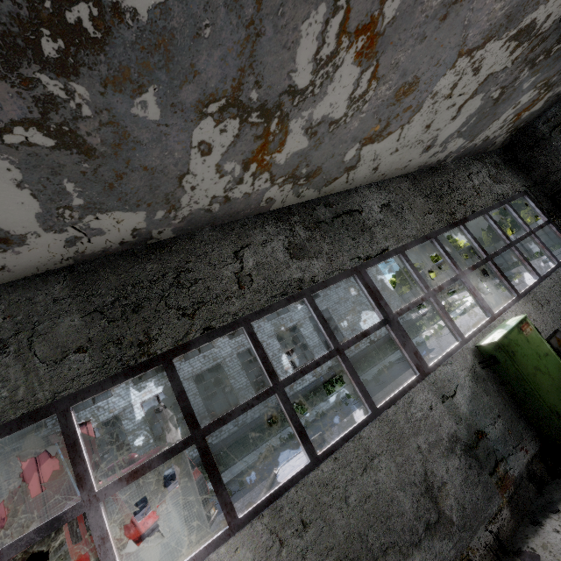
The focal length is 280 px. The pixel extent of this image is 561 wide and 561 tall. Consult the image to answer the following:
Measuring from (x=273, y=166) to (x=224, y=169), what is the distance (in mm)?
877

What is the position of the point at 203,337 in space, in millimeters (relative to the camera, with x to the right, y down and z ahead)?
(-1205, 902, 4406)

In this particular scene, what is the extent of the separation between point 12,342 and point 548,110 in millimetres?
14716

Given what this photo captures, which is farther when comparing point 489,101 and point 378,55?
point 489,101

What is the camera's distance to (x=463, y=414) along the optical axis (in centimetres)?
516

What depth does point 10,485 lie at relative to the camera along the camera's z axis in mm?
8102

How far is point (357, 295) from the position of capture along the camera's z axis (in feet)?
114

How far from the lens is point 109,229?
13.0ft

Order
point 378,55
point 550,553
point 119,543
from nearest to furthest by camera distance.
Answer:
point 378,55 < point 550,553 < point 119,543

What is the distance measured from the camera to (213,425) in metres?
3.95

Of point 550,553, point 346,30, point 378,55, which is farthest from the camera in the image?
point 550,553

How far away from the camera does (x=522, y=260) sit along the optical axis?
25.8 ft

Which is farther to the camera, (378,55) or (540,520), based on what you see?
(540,520)

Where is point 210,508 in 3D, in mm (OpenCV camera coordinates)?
(-2224, 7288, 8953)

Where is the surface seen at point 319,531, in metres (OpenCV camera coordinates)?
(0.52, 3.37, 3.77)

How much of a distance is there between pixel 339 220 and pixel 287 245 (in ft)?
5.06

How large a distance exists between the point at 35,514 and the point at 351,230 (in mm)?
12159

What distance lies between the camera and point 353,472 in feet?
13.8

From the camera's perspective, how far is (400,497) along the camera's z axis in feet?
13.9

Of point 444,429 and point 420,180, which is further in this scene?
point 420,180

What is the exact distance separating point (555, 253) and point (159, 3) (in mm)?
40768

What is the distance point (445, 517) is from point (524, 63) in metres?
8.50

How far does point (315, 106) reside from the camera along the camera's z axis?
3865mm
